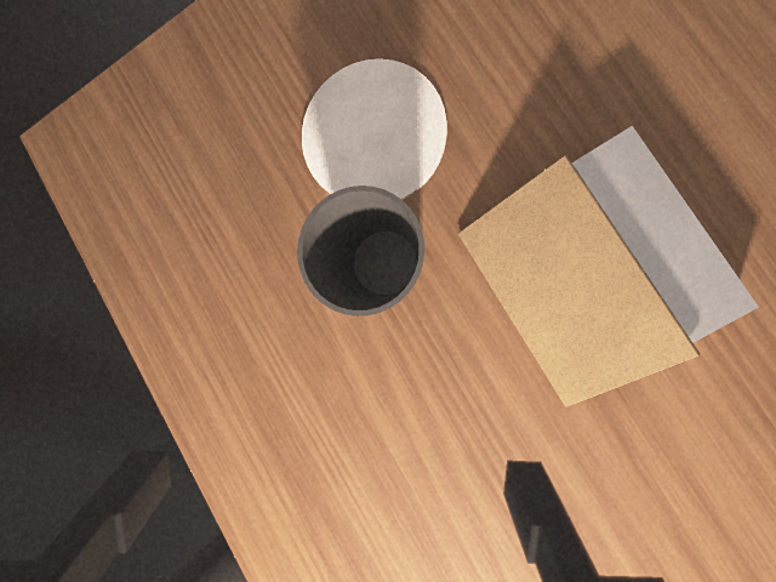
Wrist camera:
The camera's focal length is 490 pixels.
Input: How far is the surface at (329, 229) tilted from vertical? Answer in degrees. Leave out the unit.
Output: 8
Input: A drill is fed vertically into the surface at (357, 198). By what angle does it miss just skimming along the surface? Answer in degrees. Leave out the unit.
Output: 9
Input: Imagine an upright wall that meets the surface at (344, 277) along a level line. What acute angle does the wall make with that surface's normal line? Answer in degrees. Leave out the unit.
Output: 82
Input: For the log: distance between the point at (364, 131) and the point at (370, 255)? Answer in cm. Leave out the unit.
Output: 8.8
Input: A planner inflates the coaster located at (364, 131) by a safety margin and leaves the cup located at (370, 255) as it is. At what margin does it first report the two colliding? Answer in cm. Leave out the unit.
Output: 1.5
